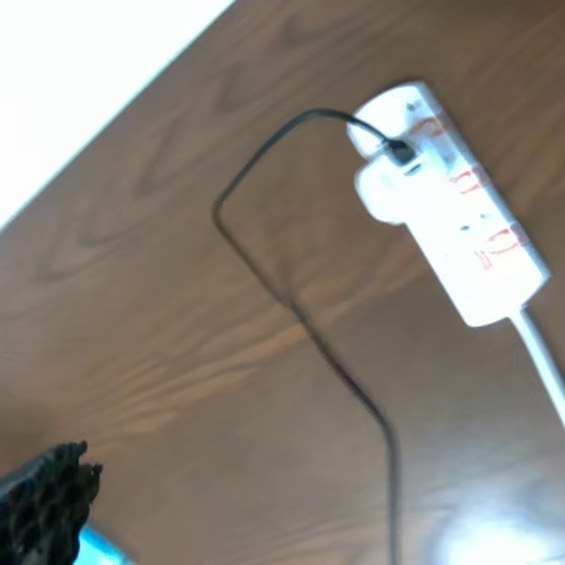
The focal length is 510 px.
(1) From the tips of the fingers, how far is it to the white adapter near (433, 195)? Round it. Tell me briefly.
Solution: 13 inches, roughly.
